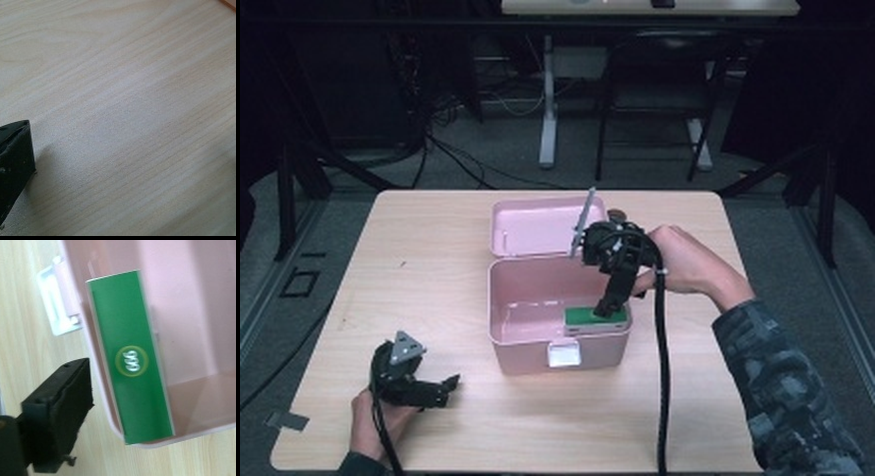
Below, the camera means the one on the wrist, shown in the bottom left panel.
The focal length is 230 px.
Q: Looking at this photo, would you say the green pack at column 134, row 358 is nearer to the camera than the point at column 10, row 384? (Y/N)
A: Y
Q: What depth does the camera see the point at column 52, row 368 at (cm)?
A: The point at column 52, row 368 sits about 28.5 centimetres away.
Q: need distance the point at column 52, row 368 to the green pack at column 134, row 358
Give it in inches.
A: Close to 7.6 inches.
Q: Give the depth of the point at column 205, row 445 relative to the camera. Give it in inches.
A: Maybe 10.4 inches.
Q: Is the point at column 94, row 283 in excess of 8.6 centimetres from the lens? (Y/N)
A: Y
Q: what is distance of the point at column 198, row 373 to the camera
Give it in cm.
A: I'd say 25.8 centimetres.
